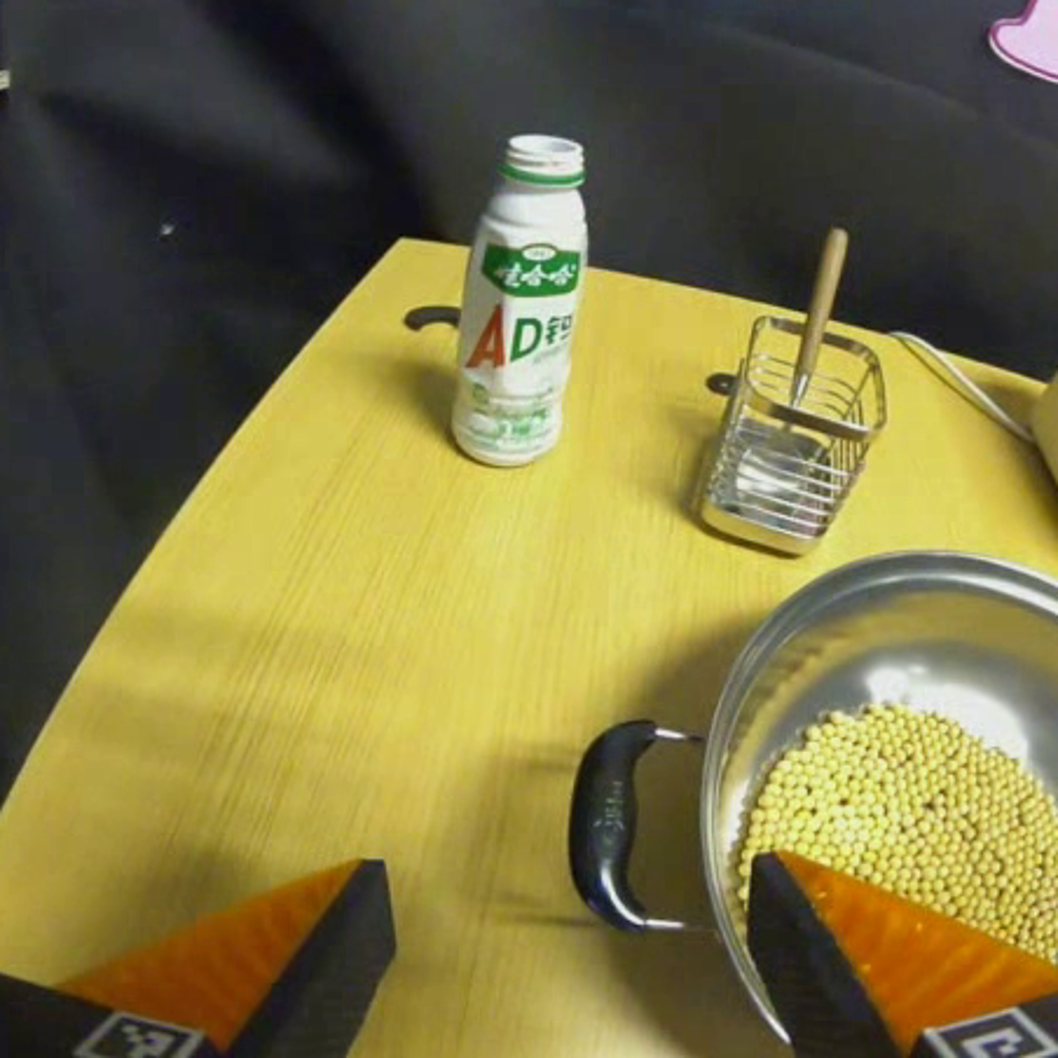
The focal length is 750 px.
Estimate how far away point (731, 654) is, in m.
0.342
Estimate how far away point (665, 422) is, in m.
0.470
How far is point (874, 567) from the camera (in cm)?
29.6
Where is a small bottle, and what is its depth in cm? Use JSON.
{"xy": [525, 253], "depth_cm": 31.9}
